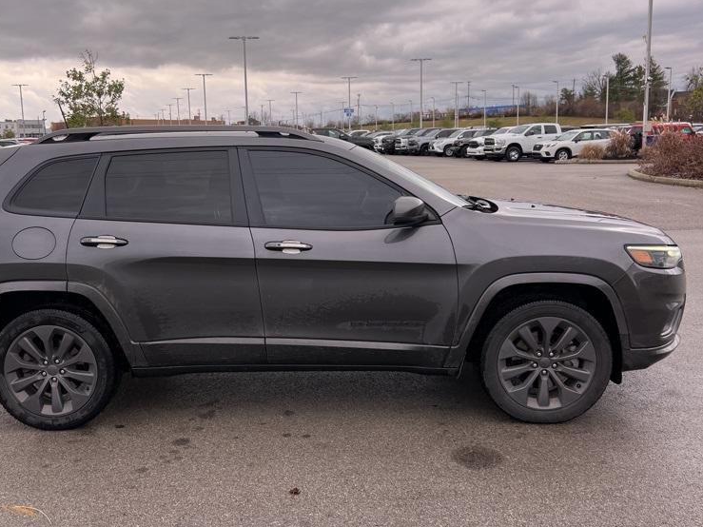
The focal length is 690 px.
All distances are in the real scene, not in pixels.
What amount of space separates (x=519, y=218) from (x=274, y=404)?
197cm

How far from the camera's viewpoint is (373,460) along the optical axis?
380 centimetres

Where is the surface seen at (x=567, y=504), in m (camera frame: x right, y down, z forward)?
(1.02, 1.15, 3.39)

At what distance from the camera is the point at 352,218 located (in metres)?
4.02

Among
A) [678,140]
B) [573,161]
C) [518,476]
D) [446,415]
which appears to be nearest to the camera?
[518,476]

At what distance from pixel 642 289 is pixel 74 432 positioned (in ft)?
11.3

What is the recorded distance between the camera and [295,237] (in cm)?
392

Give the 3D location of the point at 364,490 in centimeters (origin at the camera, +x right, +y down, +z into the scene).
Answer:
(6, 113, 348)

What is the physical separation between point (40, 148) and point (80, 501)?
2.13 metres

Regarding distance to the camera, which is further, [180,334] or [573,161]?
[573,161]

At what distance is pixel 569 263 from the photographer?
4.02m

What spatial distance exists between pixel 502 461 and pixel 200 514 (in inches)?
64.5

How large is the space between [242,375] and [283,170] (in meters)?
1.78

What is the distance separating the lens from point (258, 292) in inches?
155

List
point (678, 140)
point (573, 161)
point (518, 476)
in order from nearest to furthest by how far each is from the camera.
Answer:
point (518, 476)
point (678, 140)
point (573, 161)

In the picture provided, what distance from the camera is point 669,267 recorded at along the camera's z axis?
417 centimetres

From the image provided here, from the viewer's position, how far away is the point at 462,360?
412 centimetres

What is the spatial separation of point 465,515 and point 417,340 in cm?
106

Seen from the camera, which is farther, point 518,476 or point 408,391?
point 408,391

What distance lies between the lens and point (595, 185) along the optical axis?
20691 millimetres

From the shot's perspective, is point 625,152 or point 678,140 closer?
point 678,140

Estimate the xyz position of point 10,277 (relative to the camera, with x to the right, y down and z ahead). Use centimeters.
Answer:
(-197, 8, 385)

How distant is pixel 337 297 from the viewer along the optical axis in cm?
396
